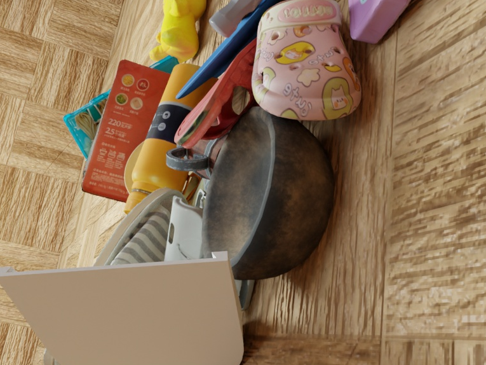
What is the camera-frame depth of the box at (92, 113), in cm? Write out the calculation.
Opposite edges: (173, 56), (80, 150)
Actual span across the line of sight ≈ 23.9 cm
Span in the image = √((173 - 80)² + (150 - 56)²) = 132 px
Focal length ≈ 580 px
Distance from the camera = focal length · actual span / span in the image = 580 · 23.9 / 132 = 105.0 cm
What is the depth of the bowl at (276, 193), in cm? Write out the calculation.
Opposite edges: (256, 106), (256, 279)
Actual span across the line of sight ≈ 16.3 cm
Span in the image = 279 - 106 = 173 px
Distance from the camera = focal length · actual span / span in the image = 580 · 16.3 / 173 = 54.6 cm
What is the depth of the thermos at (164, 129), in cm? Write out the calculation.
Opposite edges: (180, 63), (139, 202)
Actual span across the line of sight ≈ 20.8 cm
Span in the image = √((180 - 139)² + (202 - 63)²) = 145 px
Distance from the camera = focal length · actual span / span in the image = 580 · 20.8 / 145 = 83.2 cm
